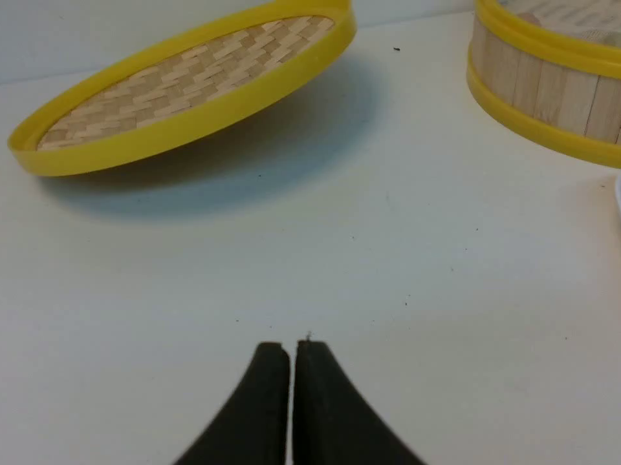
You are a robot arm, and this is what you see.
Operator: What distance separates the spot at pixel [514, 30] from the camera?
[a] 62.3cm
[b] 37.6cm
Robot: b
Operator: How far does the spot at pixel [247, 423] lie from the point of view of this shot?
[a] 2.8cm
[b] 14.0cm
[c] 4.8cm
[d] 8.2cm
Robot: d
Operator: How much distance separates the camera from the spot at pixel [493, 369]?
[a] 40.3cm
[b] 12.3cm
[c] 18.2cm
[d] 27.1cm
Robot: d
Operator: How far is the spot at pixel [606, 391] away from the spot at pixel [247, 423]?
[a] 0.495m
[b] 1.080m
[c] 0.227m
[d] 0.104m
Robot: c
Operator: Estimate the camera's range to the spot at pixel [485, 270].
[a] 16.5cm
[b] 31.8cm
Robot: b
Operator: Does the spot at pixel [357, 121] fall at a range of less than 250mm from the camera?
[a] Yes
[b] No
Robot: b
